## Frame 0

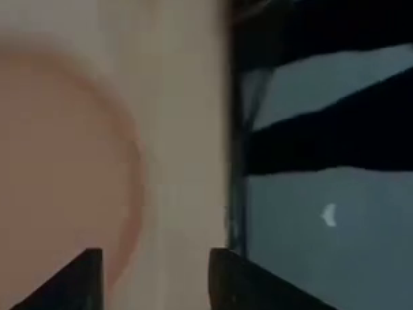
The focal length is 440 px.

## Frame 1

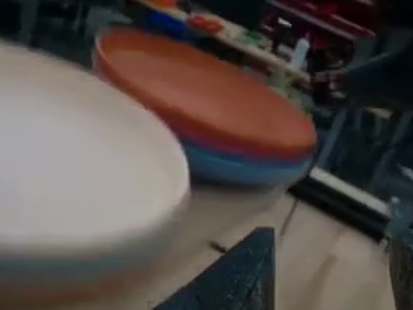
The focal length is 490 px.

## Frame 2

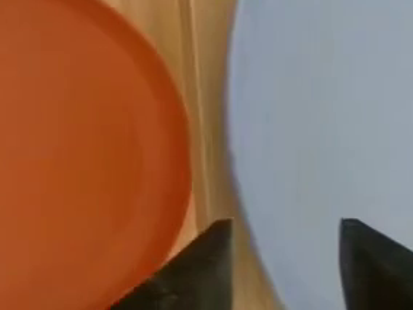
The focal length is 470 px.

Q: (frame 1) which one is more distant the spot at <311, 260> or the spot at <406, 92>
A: The spot at <311, 260>.
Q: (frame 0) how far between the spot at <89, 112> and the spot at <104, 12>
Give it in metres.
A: 0.07 m.
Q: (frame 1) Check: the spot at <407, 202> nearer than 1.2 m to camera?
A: Yes.
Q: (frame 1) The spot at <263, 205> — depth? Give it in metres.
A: 0.39 m.
